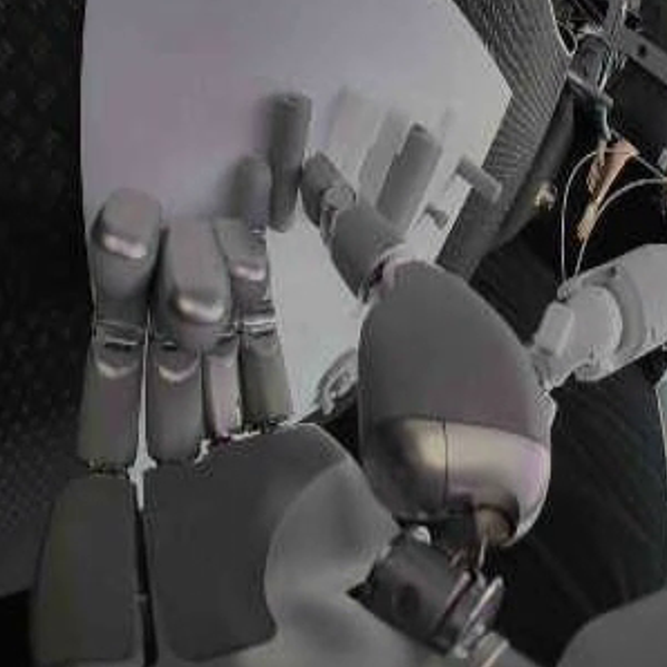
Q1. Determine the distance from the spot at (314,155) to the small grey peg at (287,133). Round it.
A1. About 2 cm

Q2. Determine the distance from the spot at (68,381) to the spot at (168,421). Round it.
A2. About 9 cm

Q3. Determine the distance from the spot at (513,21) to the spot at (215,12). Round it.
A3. About 29 cm

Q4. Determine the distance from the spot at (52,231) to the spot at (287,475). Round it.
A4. About 10 cm

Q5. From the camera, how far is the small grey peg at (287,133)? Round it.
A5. About 11 cm

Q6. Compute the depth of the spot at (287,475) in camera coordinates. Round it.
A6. About 7 cm

